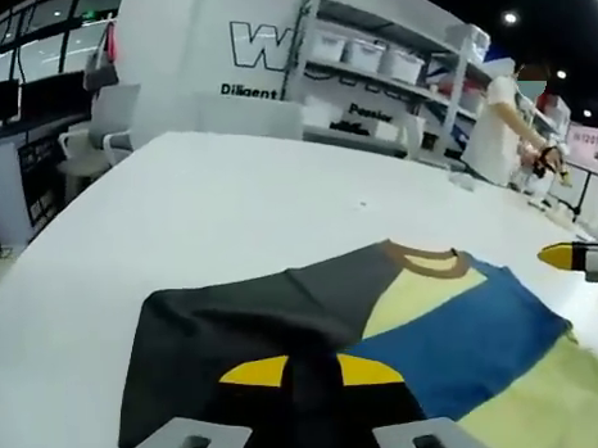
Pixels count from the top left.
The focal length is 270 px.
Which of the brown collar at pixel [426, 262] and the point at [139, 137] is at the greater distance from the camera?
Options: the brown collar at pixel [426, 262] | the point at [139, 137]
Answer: the point at [139, 137]
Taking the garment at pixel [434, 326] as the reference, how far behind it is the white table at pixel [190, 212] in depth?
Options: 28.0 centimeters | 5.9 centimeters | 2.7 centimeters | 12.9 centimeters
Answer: 12.9 centimeters
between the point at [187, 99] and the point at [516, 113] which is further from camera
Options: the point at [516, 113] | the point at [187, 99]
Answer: the point at [187, 99]
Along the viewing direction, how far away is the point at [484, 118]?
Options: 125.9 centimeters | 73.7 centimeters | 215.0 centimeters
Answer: 125.9 centimeters
